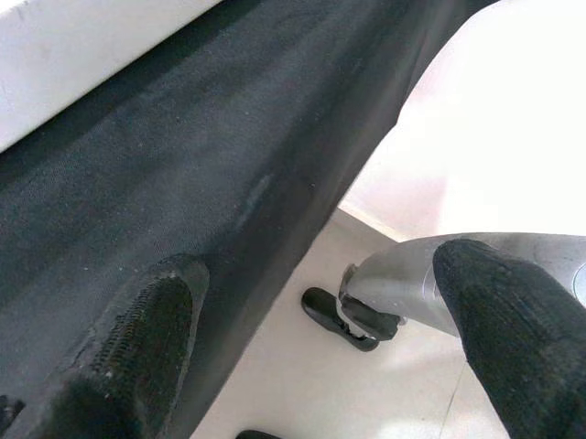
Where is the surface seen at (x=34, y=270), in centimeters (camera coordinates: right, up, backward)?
(-7.6, -1.5, -10.6)

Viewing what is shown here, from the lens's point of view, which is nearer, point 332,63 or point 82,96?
point 82,96

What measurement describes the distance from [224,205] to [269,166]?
0.023 meters

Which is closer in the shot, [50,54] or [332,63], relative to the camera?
[50,54]

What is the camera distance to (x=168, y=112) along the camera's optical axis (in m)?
0.131

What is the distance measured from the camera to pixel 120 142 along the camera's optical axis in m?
0.123

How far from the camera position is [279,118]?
0.467 ft

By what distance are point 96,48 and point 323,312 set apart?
72.6cm

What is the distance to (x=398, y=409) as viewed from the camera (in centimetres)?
76.6

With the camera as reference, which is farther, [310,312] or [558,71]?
[310,312]

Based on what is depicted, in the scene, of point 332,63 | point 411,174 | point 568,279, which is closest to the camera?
point 332,63

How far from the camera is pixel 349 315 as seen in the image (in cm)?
61.1

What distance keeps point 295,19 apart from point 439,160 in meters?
0.499

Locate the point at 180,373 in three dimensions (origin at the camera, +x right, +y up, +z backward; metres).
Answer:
(-0.025, -0.033, -0.079)

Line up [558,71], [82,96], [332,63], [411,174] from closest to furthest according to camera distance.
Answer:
[82,96], [332,63], [558,71], [411,174]

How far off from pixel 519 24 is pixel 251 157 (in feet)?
1.337

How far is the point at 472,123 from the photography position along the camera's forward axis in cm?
51.8

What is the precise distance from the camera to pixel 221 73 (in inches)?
5.64

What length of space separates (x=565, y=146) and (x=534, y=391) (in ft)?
1.753

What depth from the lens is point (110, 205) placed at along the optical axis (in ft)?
0.381

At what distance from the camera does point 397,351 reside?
0.810 metres

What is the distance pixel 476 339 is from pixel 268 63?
0.126m

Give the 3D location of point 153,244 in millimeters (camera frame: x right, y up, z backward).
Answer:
(-44, -8, -114)
